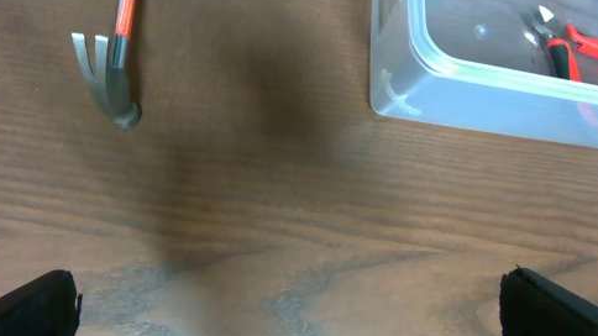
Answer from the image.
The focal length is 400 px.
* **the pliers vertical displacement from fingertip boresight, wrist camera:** 0.014m up
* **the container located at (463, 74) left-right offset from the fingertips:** 0.072m to the right
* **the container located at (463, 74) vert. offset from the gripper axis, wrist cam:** 0.023m up
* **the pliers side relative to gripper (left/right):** right
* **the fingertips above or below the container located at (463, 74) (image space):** below
